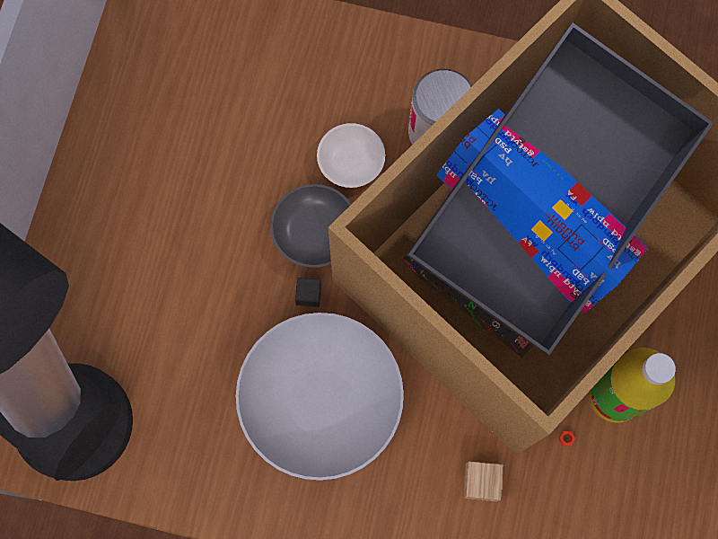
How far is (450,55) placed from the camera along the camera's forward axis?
4.494ft

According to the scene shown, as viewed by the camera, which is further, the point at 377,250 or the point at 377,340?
the point at 377,250

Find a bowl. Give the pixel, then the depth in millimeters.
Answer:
[351, 155], 1329 millimeters

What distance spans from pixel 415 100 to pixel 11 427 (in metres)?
0.573

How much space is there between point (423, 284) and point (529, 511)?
0.962 ft

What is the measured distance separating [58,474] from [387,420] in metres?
0.362

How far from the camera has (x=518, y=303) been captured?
111.5cm

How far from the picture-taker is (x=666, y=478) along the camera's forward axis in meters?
1.232

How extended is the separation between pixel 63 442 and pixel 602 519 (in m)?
0.607

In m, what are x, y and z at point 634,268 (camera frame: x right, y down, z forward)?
(0.336, -0.002, 1.294)

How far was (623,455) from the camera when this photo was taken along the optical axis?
4.064 feet

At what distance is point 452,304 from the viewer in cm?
126.4

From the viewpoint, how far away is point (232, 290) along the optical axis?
4.227ft

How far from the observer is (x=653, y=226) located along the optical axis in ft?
4.290

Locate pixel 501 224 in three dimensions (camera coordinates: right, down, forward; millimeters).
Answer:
(149, -48, 1114)

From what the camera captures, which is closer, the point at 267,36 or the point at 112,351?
the point at 112,351

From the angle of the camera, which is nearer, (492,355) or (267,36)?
(492,355)

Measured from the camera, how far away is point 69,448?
42.64 inches
